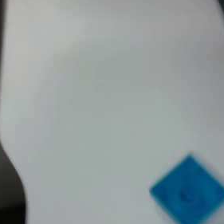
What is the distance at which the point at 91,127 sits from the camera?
0.31m

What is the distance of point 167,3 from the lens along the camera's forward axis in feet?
1.14

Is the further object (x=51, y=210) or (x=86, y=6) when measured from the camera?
(x=86, y=6)

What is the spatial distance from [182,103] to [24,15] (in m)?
0.14

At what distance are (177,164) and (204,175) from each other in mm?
19

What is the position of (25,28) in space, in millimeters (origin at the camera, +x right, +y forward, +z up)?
(-64, 358, 62)

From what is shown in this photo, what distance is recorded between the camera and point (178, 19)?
1.115 feet

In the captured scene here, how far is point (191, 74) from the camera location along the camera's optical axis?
31.9 centimetres

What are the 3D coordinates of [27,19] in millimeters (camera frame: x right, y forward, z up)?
(-63, 362, 69)

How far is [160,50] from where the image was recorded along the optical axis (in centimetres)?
33.1

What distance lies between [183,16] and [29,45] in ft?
0.36

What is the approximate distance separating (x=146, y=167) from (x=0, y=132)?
0.10 m

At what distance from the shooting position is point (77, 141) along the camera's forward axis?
0.31m

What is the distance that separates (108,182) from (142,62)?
87mm

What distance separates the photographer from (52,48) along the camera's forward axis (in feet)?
1.14

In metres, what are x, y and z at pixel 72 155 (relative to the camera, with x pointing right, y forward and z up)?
(-0.025, 0.306, -0.028)

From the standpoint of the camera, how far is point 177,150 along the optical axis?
0.976ft

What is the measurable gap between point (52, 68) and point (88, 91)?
3.3 centimetres

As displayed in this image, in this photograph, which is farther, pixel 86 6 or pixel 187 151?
pixel 86 6

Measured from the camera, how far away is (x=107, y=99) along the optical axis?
1.052 ft
